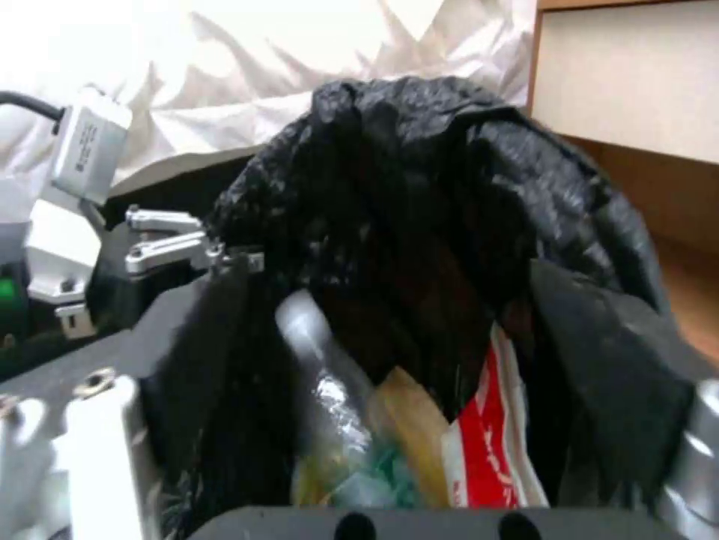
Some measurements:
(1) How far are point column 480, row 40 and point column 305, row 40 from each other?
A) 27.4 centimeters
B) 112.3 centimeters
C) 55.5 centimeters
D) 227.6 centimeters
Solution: A
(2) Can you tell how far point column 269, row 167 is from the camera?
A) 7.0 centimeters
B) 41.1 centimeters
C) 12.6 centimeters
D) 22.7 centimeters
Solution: D
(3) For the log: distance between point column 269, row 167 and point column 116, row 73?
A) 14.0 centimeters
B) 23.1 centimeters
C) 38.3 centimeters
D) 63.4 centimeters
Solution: B
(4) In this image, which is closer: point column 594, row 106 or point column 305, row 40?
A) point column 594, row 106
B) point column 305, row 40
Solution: B
